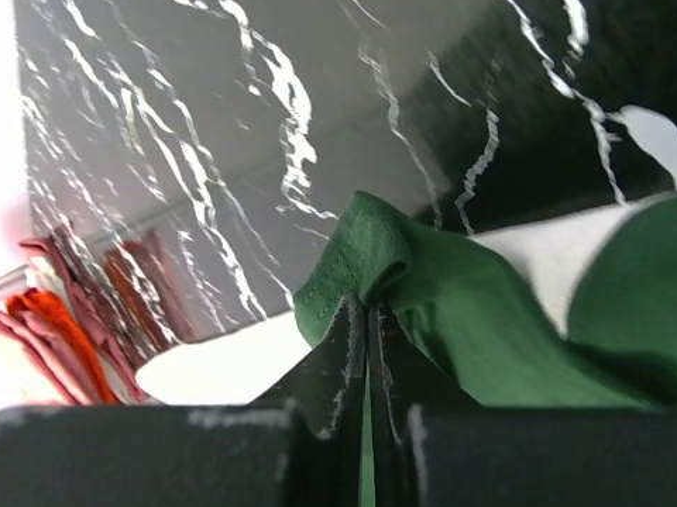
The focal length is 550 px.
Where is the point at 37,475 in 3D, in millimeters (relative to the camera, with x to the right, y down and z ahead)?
(-17, 13, 33)

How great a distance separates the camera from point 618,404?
0.12 metres

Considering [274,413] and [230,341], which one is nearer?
[274,413]

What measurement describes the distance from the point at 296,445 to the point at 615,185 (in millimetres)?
108

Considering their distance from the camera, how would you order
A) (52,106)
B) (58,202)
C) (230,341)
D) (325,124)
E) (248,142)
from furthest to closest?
(58,202), (52,106), (230,341), (248,142), (325,124)

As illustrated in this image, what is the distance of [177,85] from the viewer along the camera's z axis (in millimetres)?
256

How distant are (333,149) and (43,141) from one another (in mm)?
413

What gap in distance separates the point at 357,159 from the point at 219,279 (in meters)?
0.18

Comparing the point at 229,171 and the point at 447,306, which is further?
the point at 229,171

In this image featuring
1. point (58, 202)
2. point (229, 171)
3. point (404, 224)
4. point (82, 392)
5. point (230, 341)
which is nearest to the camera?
point (404, 224)

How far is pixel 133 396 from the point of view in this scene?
2.383 feet

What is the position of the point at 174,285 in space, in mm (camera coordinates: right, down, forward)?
(-120, 23, 414)

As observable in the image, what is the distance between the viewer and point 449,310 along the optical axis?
0.539ft

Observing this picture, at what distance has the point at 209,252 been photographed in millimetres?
327

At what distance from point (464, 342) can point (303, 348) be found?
12.5 centimetres

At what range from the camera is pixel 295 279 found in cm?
26.0

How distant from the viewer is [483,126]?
13.9 cm

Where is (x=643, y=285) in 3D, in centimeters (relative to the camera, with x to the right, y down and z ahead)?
(6.2, 0.7, 10.9)

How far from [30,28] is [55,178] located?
187mm

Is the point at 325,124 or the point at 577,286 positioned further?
the point at 325,124

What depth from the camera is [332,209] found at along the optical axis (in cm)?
21.0

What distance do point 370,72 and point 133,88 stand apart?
7.14 inches

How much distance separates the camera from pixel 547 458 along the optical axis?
0.03 m
